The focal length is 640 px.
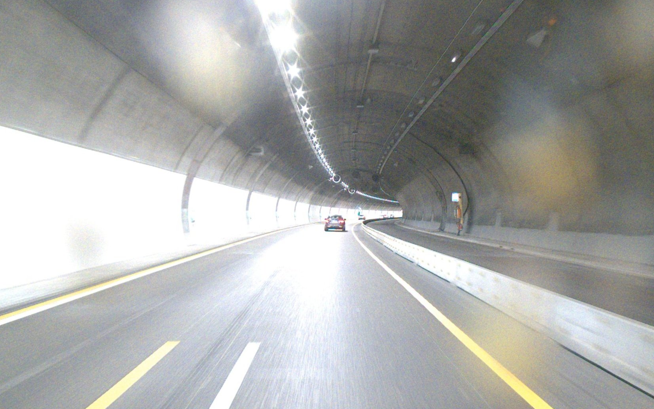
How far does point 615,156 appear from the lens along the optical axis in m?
22.2

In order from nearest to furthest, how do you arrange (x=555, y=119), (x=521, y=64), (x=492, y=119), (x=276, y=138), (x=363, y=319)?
(x=363, y=319) < (x=521, y=64) < (x=555, y=119) < (x=492, y=119) < (x=276, y=138)

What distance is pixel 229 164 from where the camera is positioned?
119 ft

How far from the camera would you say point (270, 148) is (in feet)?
146

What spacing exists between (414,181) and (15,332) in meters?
68.1

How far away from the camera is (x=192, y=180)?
2974 cm

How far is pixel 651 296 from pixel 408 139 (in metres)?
39.4

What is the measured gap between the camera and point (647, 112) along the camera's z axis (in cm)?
1892

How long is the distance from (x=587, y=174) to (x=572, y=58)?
6416mm

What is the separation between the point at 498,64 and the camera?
80.6 ft

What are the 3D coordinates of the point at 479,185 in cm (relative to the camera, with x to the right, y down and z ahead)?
(1037, -124, 4322)

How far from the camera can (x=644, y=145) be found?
65.6ft

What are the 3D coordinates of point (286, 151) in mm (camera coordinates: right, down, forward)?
(-3199, -3995, 50744)

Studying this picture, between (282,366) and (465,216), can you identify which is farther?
(465,216)

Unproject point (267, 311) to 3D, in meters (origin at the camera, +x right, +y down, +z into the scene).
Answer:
(-0.93, 1.59, 9.97)

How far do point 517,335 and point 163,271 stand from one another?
434 inches

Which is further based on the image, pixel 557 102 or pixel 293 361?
pixel 557 102

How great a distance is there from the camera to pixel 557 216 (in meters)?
28.8

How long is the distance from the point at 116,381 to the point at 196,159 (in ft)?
77.1

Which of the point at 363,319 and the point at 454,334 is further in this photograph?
the point at 363,319

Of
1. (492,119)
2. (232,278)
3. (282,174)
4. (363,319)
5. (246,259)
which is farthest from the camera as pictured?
(282,174)

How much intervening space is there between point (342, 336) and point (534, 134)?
2250cm

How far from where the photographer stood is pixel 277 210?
6974 cm
